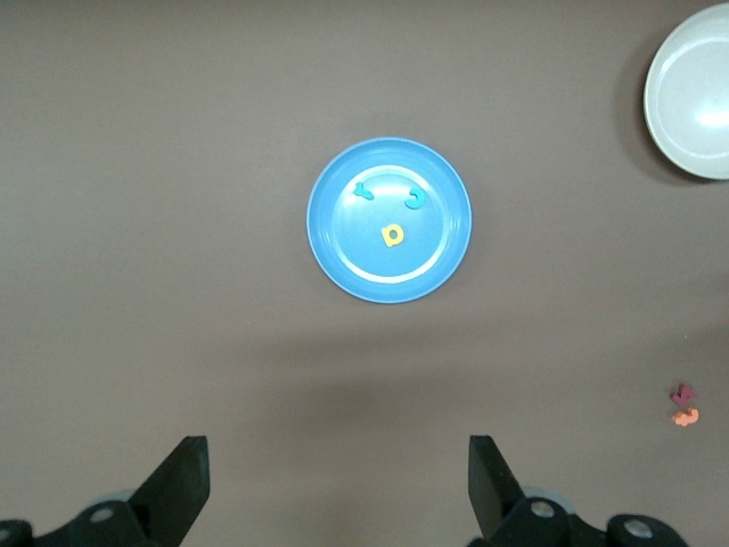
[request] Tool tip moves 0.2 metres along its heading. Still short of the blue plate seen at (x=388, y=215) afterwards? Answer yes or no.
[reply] Yes
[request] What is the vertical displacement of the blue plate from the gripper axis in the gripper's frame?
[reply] Around 0.106 metres up, I think.
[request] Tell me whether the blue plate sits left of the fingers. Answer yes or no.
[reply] No
